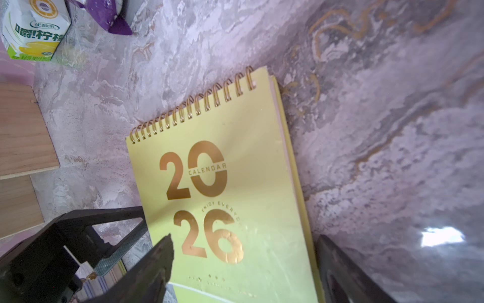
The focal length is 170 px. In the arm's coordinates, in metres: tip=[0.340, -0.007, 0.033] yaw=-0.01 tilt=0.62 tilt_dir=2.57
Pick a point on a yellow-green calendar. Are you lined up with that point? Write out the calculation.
Yellow-green calendar: at (212, 156)
Where the gripper would land if lowered vertically: (252, 234)
Offset right in the picture ≈ -0.029 m
Offset up in the picture ≈ 0.043 m
Picture right, in the arm's axes = (cos(yaw), sin(yaw)) = (cos(-0.01), sin(-0.01)) = (1.000, -0.010)
Picture up, in the arm's axes = (-sin(yaw), cos(yaw)) = (0.010, 1.000)
Move = offset right × picture right + offset up × picture up = -0.029 × (1.000, -0.010) + 0.043 × (0.010, 1.000) = (-0.029, 0.043) m
Target = tip + move = (0.340, -0.007) + (-0.029, 0.043) = (0.311, 0.036) m
Length of the move = √((-0.029)² + 0.043²) = 0.052 m
Lined up (within 0.02 m)? 0.052 ≥ 0.02, so no
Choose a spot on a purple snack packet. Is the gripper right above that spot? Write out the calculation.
Purple snack packet: at (103, 9)
Where the gripper would land if lowered vertically: (252, 234)
Offset right in the picture ≈ -0.137 m
Offset up in the picture ≈ 0.150 m
Picture right, in the arm's axes = (cos(yaw), sin(yaw)) = (cos(-0.01), sin(-0.01)) = (1.000, -0.010)
Picture up, in the arm's axes = (-sin(yaw), cos(yaw)) = (0.010, 1.000)
Move = offset right × picture right + offset up × picture up = -0.137 × (1.000, -0.010) + 0.150 × (0.010, 1.000) = (-0.136, 0.151) m
Target = tip + move = (0.340, -0.007) + (-0.136, 0.151) = (0.204, 0.144) m
Length of the move = √((-0.136)² + 0.151²) = 0.203 m
Lined up (within 0.02 m)? 0.203 ≥ 0.02, so no
